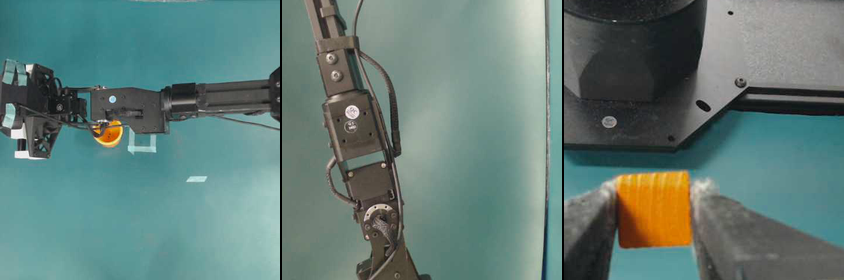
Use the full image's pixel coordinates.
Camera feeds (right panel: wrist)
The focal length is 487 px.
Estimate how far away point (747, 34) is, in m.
0.441
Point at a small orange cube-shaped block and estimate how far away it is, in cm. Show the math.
Pixel: (653, 208)
Edges: (617, 211), (690, 208)
Size in pixels = √((690 - 617)² + (211 - 208)²) = 73 px
Actual size ≈ 2.2 cm
Distance = focal length · actual size / size in pixels = 487 · 2.2 / 73 = 14.7 cm
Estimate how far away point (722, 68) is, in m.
0.383
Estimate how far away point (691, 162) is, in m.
0.354
